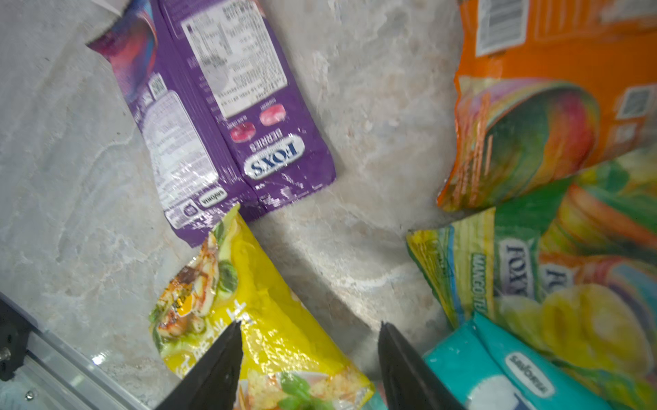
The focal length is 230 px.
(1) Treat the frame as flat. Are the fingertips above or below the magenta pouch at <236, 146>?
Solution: below
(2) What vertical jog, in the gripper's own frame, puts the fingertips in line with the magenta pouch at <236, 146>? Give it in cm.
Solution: up: 5.1 centimetres
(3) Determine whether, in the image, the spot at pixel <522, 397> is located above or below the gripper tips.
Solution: below
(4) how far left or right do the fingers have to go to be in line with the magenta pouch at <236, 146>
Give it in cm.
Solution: left: 5.6 centimetres
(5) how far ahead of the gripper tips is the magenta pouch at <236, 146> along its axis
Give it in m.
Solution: 0.097 metres
